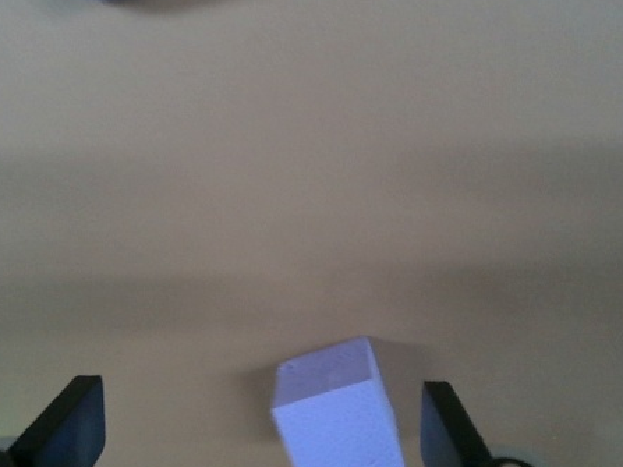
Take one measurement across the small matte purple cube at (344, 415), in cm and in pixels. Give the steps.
Actual size ≈ 6.2 cm
Edges: (282, 436), (388, 402)
Size in pixels = √((388 - 282)² + (436 - 402)²) = 111 px
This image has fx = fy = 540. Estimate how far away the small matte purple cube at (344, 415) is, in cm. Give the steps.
Depth = focal length × actual size / size in pixels = 540 × 6.2 / 111 = 30.2 cm
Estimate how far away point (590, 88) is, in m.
0.308
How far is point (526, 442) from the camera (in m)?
0.373
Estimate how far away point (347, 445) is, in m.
0.299
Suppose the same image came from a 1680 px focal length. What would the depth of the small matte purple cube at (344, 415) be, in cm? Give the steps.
Depth = focal length × actual size / size in pixels = 1680 × 6.2 / 111 = 93.8 cm
